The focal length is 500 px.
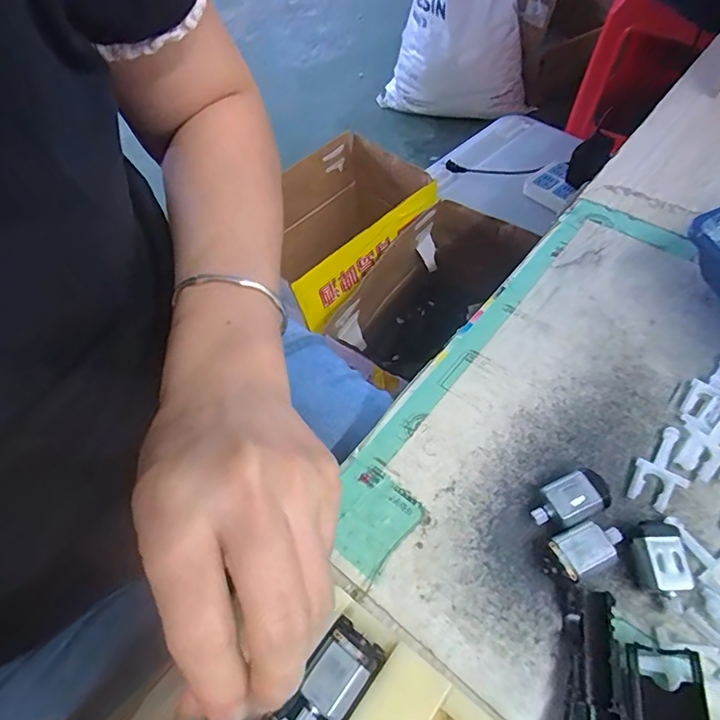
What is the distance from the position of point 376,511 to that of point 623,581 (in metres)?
0.11

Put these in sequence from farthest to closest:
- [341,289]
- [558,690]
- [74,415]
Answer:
[341,289] > [74,415] > [558,690]

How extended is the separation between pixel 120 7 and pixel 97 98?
0.04m

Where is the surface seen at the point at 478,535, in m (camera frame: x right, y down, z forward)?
(0.053, 0.079, 0.224)

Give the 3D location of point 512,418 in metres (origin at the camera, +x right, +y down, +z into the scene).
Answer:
(0.077, 0.030, 0.253)

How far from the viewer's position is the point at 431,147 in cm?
161.5

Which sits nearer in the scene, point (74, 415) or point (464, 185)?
point (74, 415)

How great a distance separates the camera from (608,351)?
268 millimetres

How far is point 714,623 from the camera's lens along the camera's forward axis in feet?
0.63

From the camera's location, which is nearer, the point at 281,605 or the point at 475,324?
the point at 281,605

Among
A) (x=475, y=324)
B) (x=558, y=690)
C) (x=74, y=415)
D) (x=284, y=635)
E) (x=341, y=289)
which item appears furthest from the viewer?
(x=341, y=289)

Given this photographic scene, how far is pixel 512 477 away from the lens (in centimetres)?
23.7

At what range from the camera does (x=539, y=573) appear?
212mm

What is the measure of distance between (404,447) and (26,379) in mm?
166

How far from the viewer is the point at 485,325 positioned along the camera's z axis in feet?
0.94

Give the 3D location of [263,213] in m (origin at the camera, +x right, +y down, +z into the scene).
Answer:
(-0.051, -0.078, 0.266)

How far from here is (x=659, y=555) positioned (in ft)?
0.65

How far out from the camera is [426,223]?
0.78 metres

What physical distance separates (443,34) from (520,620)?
1.53 meters

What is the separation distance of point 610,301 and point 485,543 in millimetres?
158

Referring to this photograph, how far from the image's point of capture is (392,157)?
845mm

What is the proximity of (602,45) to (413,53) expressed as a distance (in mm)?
544

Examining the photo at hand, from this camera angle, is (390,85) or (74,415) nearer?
(74,415)
